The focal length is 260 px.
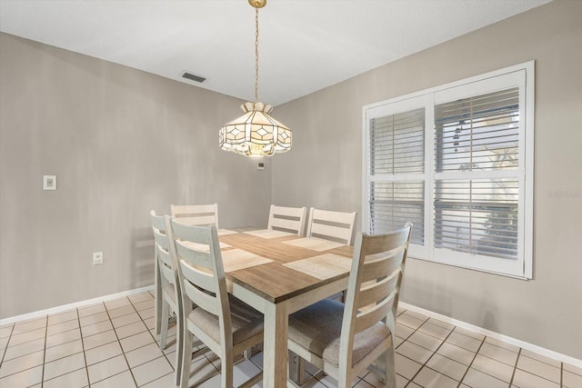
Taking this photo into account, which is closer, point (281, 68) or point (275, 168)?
point (281, 68)

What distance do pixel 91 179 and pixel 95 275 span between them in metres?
0.90

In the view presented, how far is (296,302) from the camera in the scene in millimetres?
1046

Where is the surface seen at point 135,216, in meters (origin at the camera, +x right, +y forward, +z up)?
(-1.58, 2.66, -0.23)

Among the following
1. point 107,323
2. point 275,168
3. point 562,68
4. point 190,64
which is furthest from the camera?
point 275,168

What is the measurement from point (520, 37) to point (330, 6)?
132cm

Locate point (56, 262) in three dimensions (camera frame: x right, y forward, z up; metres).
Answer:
(-2.01, 2.27, -0.59)

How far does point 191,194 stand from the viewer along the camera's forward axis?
9.99ft

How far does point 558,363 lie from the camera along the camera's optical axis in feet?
5.35

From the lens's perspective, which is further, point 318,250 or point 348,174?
point 348,174

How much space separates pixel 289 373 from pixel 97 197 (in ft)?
7.43

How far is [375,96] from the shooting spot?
262cm

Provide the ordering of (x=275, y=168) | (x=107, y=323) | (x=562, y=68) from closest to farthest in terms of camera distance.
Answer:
1. (x=562, y=68)
2. (x=107, y=323)
3. (x=275, y=168)

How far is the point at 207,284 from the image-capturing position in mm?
1129

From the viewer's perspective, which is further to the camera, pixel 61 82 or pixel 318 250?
pixel 61 82

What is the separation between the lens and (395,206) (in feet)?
8.11

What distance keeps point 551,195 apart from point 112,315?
336 cm

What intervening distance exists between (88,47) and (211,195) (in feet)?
5.81

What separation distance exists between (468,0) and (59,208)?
3461 millimetres

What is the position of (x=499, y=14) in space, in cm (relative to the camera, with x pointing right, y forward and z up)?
(143, 181, 123)

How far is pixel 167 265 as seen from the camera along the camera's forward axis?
1512mm

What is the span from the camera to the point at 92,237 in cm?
243

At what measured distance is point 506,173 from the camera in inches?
72.8
